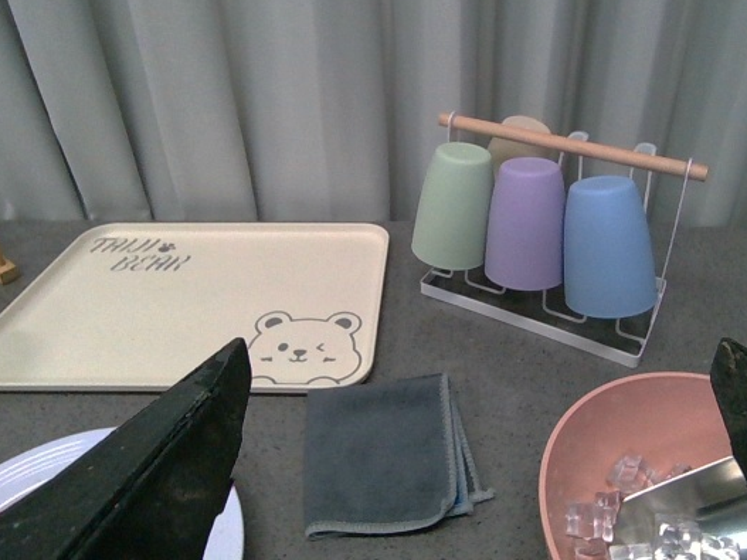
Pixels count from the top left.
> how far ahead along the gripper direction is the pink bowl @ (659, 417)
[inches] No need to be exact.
7in.
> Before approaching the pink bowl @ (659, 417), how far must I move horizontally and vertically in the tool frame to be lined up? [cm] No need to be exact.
Right by 15cm, then down by 23cm.
